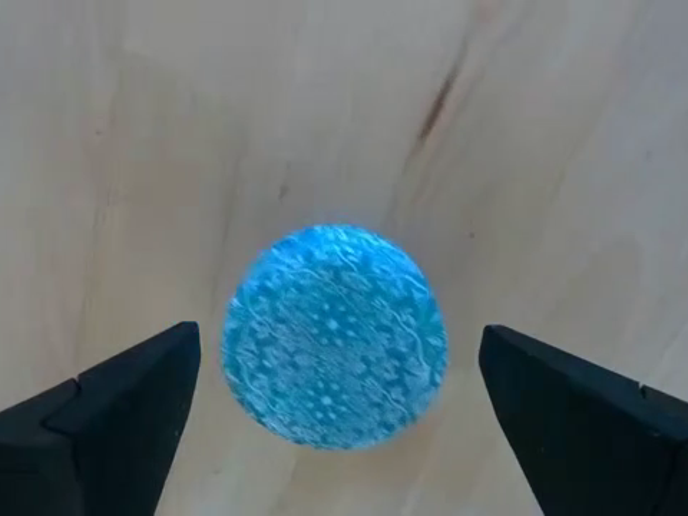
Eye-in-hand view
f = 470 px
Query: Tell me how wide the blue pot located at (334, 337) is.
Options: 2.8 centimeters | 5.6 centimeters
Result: 5.6 centimeters
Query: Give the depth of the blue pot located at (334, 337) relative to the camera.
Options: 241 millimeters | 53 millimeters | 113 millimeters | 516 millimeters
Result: 113 millimeters
